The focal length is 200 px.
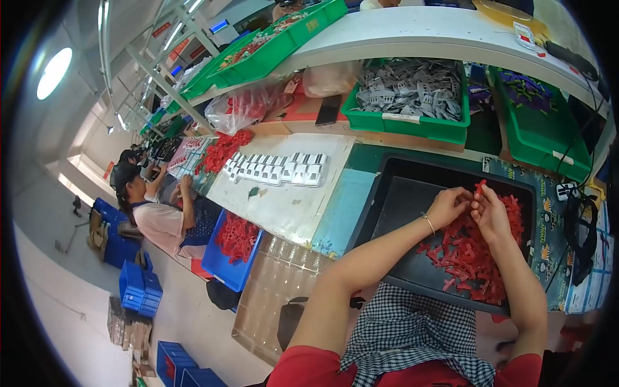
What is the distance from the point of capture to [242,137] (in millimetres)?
975

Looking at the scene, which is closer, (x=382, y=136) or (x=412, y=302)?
(x=412, y=302)

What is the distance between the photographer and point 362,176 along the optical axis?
60.3 cm

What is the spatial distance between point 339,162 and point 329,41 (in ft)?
1.27

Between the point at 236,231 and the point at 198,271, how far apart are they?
49.0 centimetres

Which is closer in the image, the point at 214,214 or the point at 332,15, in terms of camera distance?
the point at 332,15

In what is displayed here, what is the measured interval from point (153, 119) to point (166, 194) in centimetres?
88.2

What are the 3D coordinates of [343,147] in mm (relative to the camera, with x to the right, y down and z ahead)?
(91, -152, 696)

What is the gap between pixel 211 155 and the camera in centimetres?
101.7

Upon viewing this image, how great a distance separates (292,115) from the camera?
777 millimetres

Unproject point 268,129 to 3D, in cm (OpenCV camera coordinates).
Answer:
(-24.3, -29.9, 93.6)

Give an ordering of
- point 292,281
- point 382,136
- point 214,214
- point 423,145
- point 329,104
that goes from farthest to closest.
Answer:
1. point 214,214
2. point 292,281
3. point 329,104
4. point 382,136
5. point 423,145

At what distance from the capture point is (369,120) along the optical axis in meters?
0.53

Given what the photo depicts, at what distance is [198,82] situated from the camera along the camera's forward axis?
72.0 centimetres

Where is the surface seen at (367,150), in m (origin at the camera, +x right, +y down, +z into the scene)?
(0.169, -0.132, 0.655)

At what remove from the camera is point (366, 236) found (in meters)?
0.52

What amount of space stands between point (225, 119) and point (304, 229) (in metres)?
0.60

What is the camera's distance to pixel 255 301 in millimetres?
779

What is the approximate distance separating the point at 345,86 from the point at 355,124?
23.7cm

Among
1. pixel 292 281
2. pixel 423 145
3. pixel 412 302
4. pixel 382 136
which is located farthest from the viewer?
pixel 292 281

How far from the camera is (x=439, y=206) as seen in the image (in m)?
0.37

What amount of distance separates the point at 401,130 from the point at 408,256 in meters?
0.33

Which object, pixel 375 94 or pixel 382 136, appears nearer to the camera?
pixel 375 94
